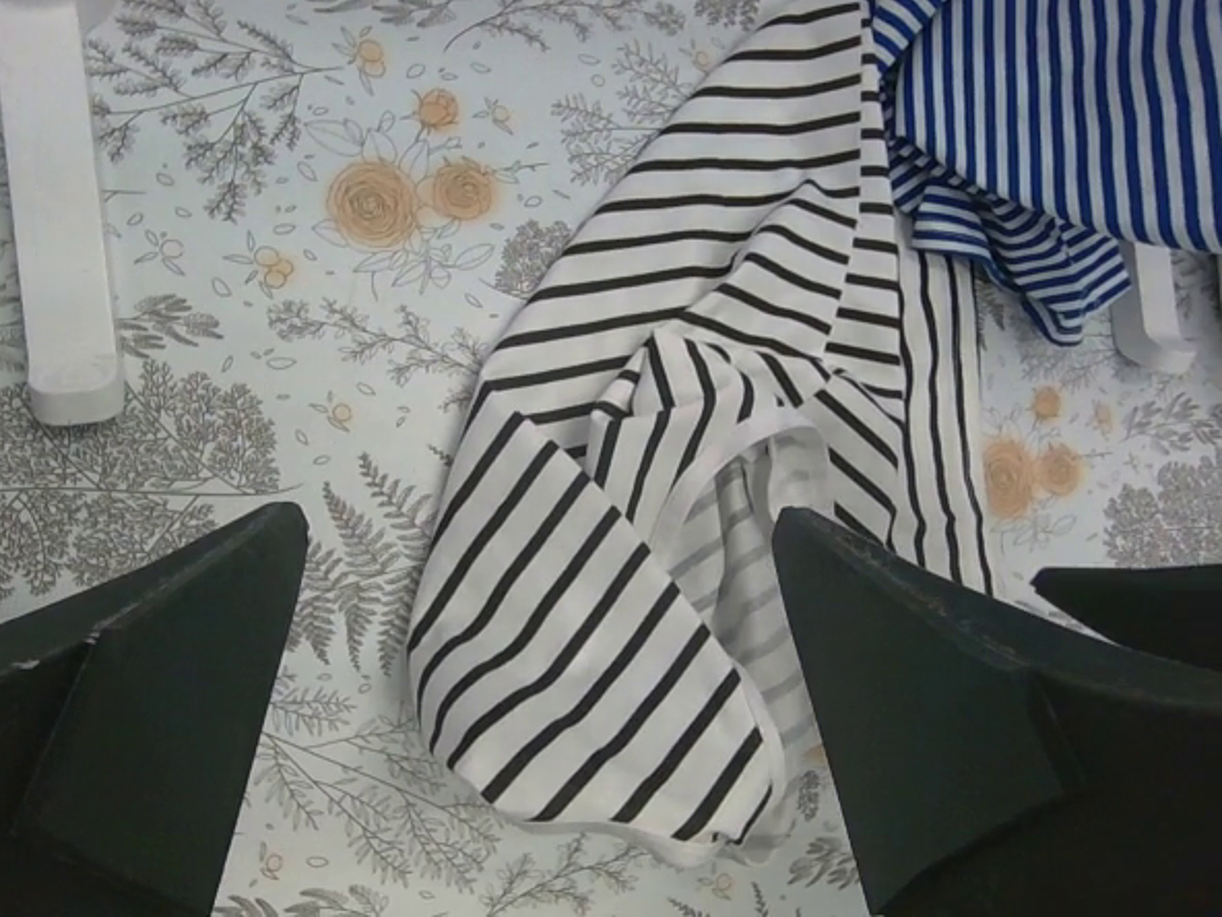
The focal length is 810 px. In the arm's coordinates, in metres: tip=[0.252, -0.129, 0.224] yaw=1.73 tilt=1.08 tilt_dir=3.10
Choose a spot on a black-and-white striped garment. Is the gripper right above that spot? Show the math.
Black-and-white striped garment: pixel (733, 354)
Going straight down, the gripper lands at: (371, 548)
Gap right in the picture ~ 0.158 m
Gap up in the picture ~ 0.090 m
Picture right, in the arm's axes = (cos(yaw), sin(yaw)) = (cos(1.73), sin(1.73)) = (-0.159, 0.987)
Picture up, in the arm's axes = (-sin(yaw), cos(yaw)) = (-0.987, -0.159)
Move = gap right * picture right + gap up * picture up = 0.158 * (-0.159, 0.987) + 0.090 * (-0.987, -0.159) = (-0.114, 0.142) m
New position = tip + move = (0.252, -0.129) + (-0.114, 0.142) = (0.138, 0.013) m
Distance to move = sqrt((-0.114)**2 + 0.142**2) = 0.182 m
Lined up (within 0.02 m)? 0.182 >= 0.02, so no
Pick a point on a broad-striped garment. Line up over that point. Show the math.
Broad-striped garment: pixel (1049, 54)
Going straight down, the gripper lands at: (371, 548)
Gap right in the picture ~ 0.302 m
Gap up in the picture ~ 0.238 m
Picture right, in the arm's axes = (cos(yaw), sin(yaw)) = (cos(1.73), sin(1.73)) = (-0.159, 0.987)
Picture up, in the arm's axes = (-sin(yaw), cos(yaw)) = (-0.987, -0.159)
Move = gap right * picture right + gap up * picture up = 0.302 * (-0.159, 0.987) + 0.238 * (-0.987, -0.159) = (-0.283, 0.260) m
New position = tip + move = (0.252, -0.129) + (-0.283, 0.260) = (-0.031, 0.131) m
Distance to move = sqrt((-0.283)**2 + 0.260**2) = 0.384 m
Lined up to begin with (within 0.02 m)? 0.384 >= 0.02, so no
